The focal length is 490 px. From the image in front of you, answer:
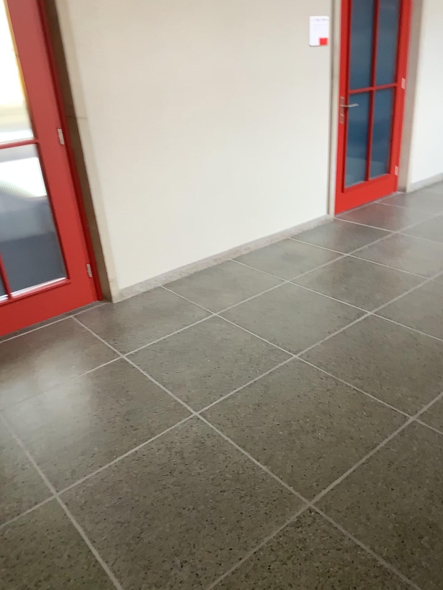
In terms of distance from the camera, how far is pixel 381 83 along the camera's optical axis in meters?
4.78

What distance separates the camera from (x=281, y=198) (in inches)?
166

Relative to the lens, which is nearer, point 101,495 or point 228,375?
point 101,495

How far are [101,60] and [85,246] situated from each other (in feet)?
3.75

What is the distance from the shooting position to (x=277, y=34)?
12.0 feet

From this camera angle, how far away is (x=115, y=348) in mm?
2842

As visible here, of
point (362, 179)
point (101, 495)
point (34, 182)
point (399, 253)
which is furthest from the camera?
point (362, 179)

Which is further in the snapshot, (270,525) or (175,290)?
(175,290)

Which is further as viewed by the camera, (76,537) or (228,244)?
(228,244)

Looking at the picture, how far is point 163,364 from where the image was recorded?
2.66m

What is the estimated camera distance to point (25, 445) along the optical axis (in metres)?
2.15

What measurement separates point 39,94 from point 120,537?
91.7 inches

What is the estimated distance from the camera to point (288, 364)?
8.50ft

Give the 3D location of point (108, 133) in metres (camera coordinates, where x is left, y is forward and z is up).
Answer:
(0.71, 3.04, 0.99)

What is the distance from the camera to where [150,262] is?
3539mm

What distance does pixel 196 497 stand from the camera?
1.84 m

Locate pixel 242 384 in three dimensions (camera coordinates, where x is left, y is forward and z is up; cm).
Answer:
(-10, 245, -46)

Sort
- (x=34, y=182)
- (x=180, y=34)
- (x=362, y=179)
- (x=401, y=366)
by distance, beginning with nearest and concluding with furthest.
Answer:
1. (x=401, y=366)
2. (x=34, y=182)
3. (x=180, y=34)
4. (x=362, y=179)

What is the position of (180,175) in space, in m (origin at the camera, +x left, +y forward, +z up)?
(0.30, 3.49, 0.84)

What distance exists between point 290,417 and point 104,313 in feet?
5.08

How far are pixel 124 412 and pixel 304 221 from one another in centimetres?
276

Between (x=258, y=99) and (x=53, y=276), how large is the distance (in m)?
2.01

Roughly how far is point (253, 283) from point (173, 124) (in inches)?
48.2
